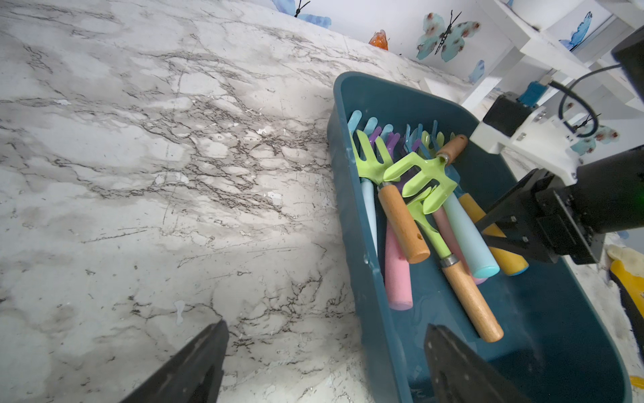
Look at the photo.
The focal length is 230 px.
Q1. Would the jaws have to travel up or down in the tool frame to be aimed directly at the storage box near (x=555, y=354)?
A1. down

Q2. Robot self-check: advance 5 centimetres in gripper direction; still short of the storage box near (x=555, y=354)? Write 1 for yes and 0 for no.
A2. 1

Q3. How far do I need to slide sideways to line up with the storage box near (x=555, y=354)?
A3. 0.245 metres right

